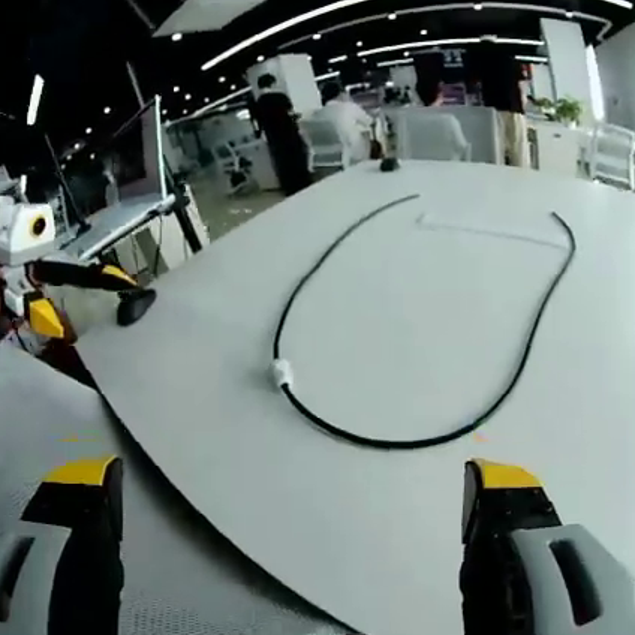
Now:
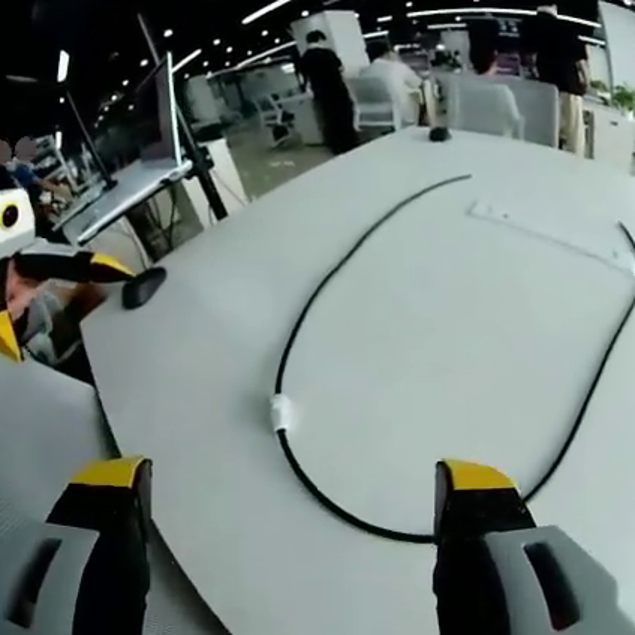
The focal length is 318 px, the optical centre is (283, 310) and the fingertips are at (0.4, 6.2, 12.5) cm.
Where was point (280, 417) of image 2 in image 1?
[283, 375]
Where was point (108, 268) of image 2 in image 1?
[117, 278]
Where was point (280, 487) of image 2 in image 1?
[286, 430]
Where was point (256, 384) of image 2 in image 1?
[255, 360]
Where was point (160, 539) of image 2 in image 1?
[177, 492]
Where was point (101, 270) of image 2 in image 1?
[110, 279]
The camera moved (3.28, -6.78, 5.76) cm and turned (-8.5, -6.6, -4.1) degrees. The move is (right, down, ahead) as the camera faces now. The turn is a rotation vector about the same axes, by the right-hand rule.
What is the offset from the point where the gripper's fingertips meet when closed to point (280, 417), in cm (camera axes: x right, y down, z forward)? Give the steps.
Match in image 1: (283, 375)
Lens distortion: small
Corrected for the turn = (283, 375) rotated by (8.5, 6.6, 4.1) degrees = (317, 328)
Disparity in y = 328 - 417 = -89 px
Pixels from centre = 328 - 310 = 18 px
Depth = (focal length × move down - pixels from centre × move ahead) / disparity = (318 × (-6.78) - 18 × 5.76) / (-89) = (-2156.04 - 103.68) / (-89) = -2259.72 / (-89) = 25.4 cm
Right of the camera ≈ -0.2 cm
Down from the camera ≈ 8.9 cm
Offset = (right, down, depth) - fingertips = (-0.2, 8.9, 25.4) - (0.4, 6.2, 12.5) = (-0.6, 2.7, 12.9) cm
Is that point where the fingertips would close? no
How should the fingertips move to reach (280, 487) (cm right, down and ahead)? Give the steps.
Match in image 1: (286, 430)
Lens distortion: too large to triangulate
Depth ≈ 22.1 cm
Right of the camera ≈ -0.2 cm
Down from the camera ≈ 13.8 cm
Offset = (right, down, depth) - fingertips = (-0.2, 13.8, 22.1) - (0.4, 6.2, 12.5) = (-0.6, 7.6, 9.6) cm
Is that point where the fingertips would close? no
